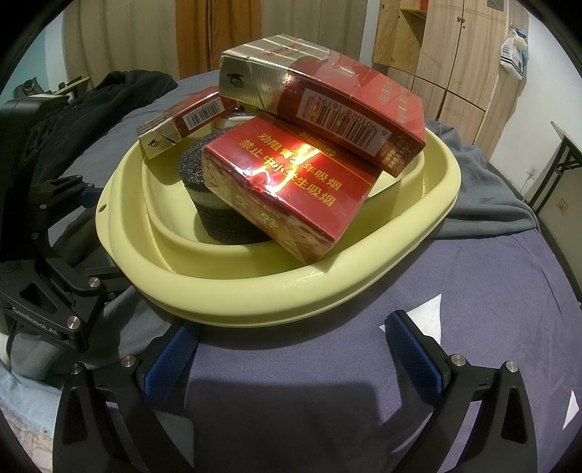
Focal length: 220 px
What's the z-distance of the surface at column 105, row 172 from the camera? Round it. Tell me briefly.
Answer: The camera is 24 cm from the surface at column 105, row 172.
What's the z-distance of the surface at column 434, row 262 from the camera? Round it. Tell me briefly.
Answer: The camera is 15 cm from the surface at column 434, row 262.
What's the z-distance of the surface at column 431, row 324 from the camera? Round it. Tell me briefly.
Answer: The camera is 12 cm from the surface at column 431, row 324.
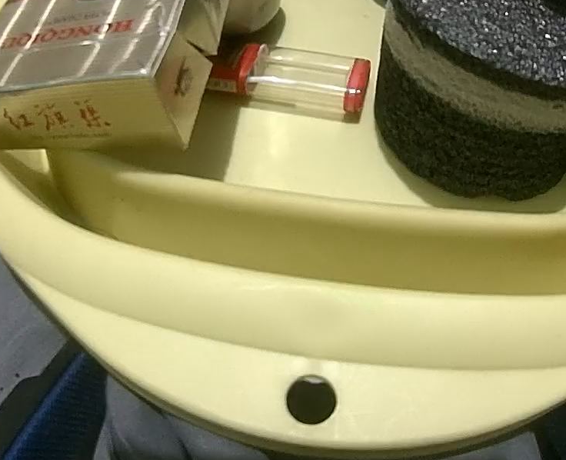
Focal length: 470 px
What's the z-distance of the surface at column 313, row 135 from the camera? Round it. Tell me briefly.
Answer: The camera is 14 cm from the surface at column 313, row 135.
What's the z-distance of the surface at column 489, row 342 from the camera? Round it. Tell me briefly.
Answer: The camera is 6 cm from the surface at column 489, row 342.
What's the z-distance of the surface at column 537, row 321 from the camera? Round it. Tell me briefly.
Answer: The camera is 6 cm from the surface at column 537, row 321.
